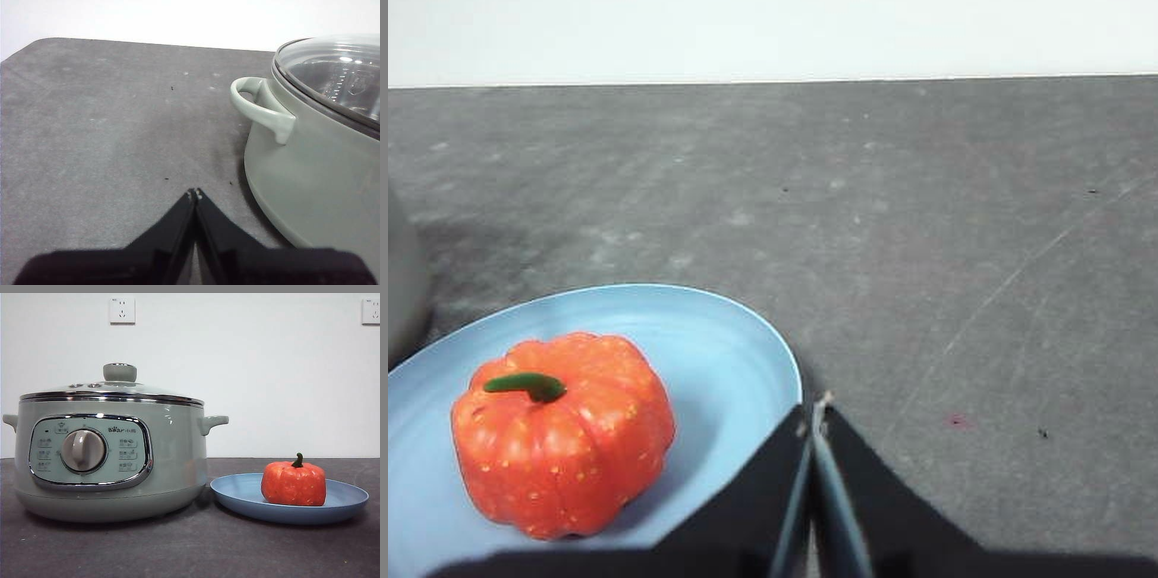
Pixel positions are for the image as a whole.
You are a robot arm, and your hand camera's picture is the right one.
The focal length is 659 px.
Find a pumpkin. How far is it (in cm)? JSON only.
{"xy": [562, 434], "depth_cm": 23.1}
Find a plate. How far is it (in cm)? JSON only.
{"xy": [727, 356], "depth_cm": 33.5}
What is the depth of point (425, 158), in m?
0.621
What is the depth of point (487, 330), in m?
0.341
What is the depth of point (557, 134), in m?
0.654
